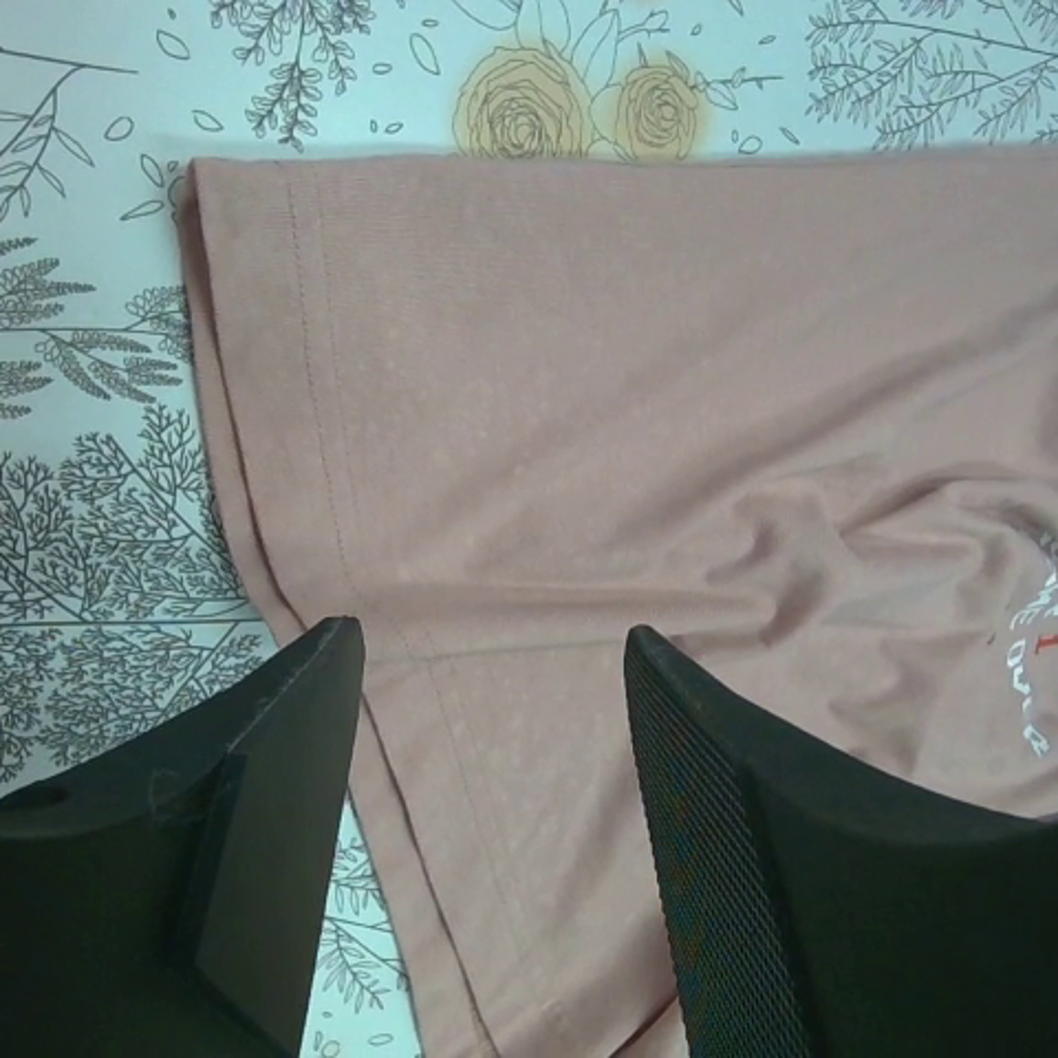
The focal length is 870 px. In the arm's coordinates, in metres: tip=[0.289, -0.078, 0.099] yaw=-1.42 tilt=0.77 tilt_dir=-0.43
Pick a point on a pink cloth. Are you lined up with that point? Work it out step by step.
Pink cloth: at (832, 419)
Going straight down, the gripper lands at: (334, 532)
Gap right in the picture ≈ 0.170 m
Gap up in the picture ≈ 0.021 m
Picture right, in the arm's axes = (cos(yaw), sin(yaw)) = (cos(-1.42), sin(-1.42)) = (0.150, -0.989)
Picture up, in the arm's axes = (-sin(yaw), cos(yaw)) = (0.989, 0.150)
Move = gap right * picture right + gap up * picture up = 0.170 * (0.150, -0.989) + 0.021 * (0.989, 0.150) = (0.046, -0.165) m
Target = tip + move = (0.289, -0.078) + (0.046, -0.165) = (0.335, -0.243) m
Length of the move = sqrt(0.046^2 + (-0.165)^2) = 0.171 m
Lined up (within 0.02 m)? 0.171 >= 0.02, so no
